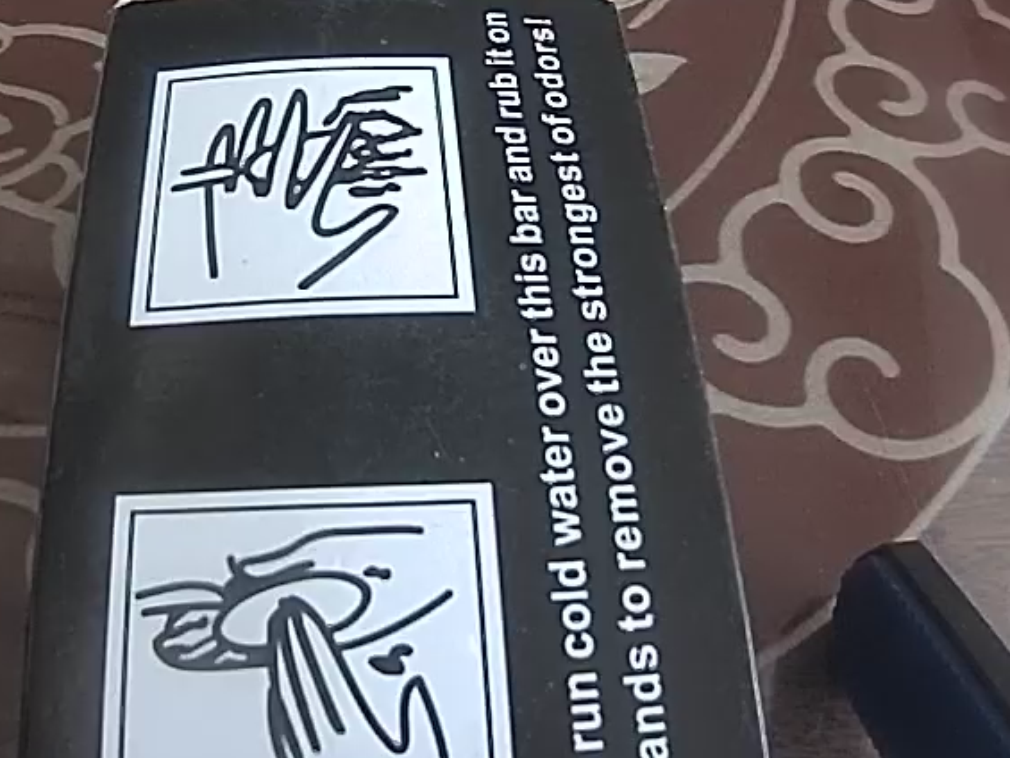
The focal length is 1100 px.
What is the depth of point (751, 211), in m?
0.141
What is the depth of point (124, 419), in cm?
8.8
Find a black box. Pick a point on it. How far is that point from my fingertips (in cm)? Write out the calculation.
Where the fingertips would meet: pixel (370, 533), depth ≈ 12.9 cm
Black box: pixel (399, 694), depth ≈ 7.4 cm
Forward = object depth - fingertip depth = 7.4 - 12.9 = -5.5 cm
Right of the fingertips ≈ 0.2 cm
Down from the fingertips ≈ -0.3 cm
Total distance = √(forward² + right² + down²) = √((-5.5)² + 0.2² + (-0.3)²) = 5.5 cm
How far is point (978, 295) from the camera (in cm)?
13.3
